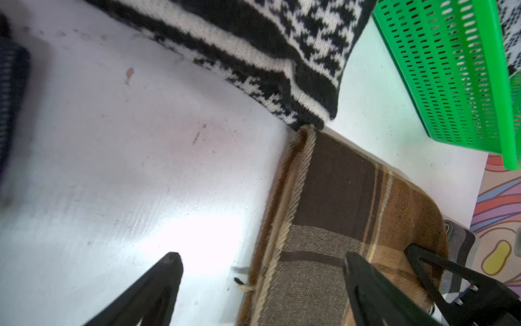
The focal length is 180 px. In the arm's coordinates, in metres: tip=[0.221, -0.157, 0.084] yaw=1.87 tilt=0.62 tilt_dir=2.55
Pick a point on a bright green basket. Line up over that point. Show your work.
Bright green basket: pixel (444, 41)
Going straight down, the gripper lands at: (220, 214)
Offset right in the image ≈ 0.219 m
Offset up in the image ≈ 0.156 m
Image right, in the arm's axes = (cos(yaw), sin(yaw)) = (cos(1.87), sin(1.87)) = (-0.295, 0.956)
Image up, in the arm's axes = (-sin(yaw), cos(yaw)) = (-0.956, -0.295)
Move = offset right × image right + offset up × image up = 0.219 × (-0.295, 0.956) + 0.156 × (-0.956, -0.295) = (-0.214, 0.163) m
New position = tip + move = (0.221, -0.157) + (-0.214, 0.163) = (0.007, 0.006) m
Length of the move = √((-0.214)² + 0.163²) = 0.269 m
Already lined up (within 0.02 m)? 0.269 ≥ 0.02, so no
